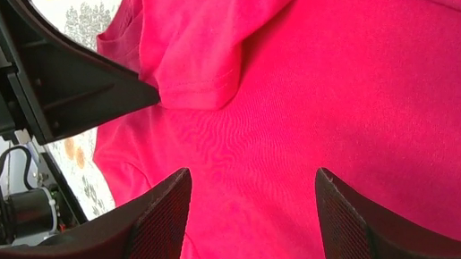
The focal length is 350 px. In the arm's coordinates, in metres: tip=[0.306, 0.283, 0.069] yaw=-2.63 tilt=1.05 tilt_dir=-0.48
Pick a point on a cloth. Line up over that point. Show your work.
Cloth: pixel (361, 46)
Spot straight below the gripper: (321, 163)
Error right in the image ≈ 0.023 m
Error up in the image ≈ 0.058 m
Image right, in the arm's axes = (cos(yaw), sin(yaw)) = (cos(-2.63), sin(-2.63)) = (-0.872, -0.490)
Image up, in the arm's axes = (-sin(yaw), cos(yaw)) = (0.490, -0.872)
Move = error right × image right + error up × image up = 0.023 × (-0.872, -0.490) + 0.058 × (0.490, -0.872) = (0.008, -0.062) m
Goal = tip + move = (0.306, 0.283) + (0.008, -0.062) = (0.314, 0.221) m
Distance to move = √(0.008² + (-0.062)²) = 0.063 m
Lined up before the move (within 0.02 m)? 0.063 ≥ 0.02, so no
